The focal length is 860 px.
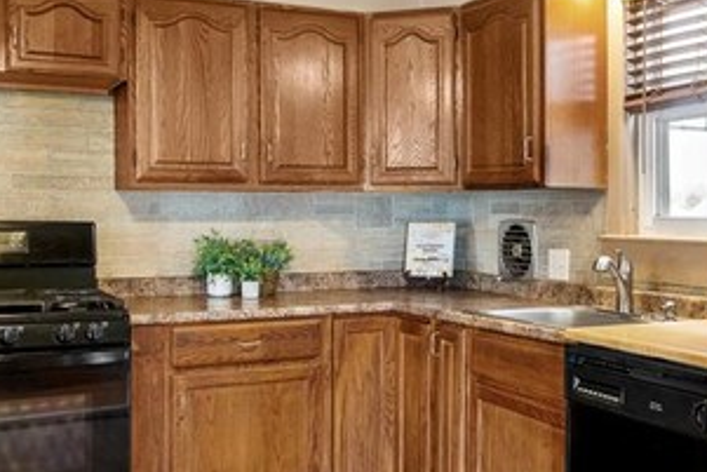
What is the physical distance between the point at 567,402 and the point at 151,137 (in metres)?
1.90

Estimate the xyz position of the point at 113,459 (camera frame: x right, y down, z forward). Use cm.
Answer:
(-82, 76, 300)

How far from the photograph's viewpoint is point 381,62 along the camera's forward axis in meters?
3.78

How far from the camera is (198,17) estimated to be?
11.5 feet

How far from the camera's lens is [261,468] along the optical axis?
130 inches

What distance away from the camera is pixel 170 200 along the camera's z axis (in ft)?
12.3

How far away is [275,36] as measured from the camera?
144 inches

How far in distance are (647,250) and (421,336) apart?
90cm

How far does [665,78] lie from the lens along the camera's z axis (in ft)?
10.1

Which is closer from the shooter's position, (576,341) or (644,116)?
(576,341)

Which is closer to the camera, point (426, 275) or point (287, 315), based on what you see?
point (287, 315)

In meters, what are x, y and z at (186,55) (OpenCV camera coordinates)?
(-0.68, -0.74, 3.48)

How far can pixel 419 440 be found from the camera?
11.1 ft

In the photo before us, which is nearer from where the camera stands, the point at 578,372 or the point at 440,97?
the point at 578,372

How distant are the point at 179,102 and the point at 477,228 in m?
1.49

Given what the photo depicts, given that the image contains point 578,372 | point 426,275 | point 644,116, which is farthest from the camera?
point 426,275

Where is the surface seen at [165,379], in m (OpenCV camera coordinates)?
(-0.68, 0.51, 3.13)

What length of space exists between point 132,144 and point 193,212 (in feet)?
1.67

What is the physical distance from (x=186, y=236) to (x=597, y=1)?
1964 millimetres

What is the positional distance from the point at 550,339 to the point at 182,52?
1.88 meters

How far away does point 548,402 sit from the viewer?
8.67 feet

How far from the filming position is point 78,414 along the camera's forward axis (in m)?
2.94

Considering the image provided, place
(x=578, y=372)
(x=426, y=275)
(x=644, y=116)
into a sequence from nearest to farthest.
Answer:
(x=578, y=372) < (x=644, y=116) < (x=426, y=275)
